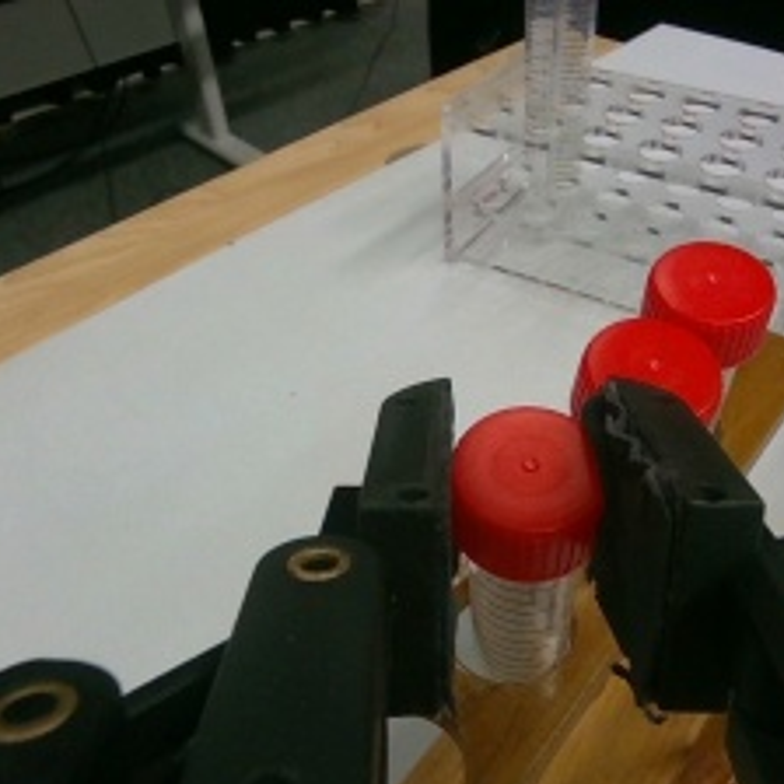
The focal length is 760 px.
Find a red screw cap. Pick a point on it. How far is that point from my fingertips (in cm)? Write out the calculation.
Where the fingertips would meet: pixel (524, 464), depth ≈ 11.2 cm
Red screw cap: pixel (649, 351), depth ≈ 9.5 cm
Ahead = object depth − fingertip depth = 9.5 − 11.2 = -1.7 cm
Right of the fingertips ≈ 1.4 cm
Down from the fingertips ≈ -1.5 cm
Straight-line distance = √(ahead² + right² + down²) = √((-1.7)² + 1.4² + (-1.5)²) = 2.7 cm
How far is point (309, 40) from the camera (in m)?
2.251
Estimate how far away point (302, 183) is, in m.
0.459
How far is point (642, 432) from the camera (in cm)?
8.1
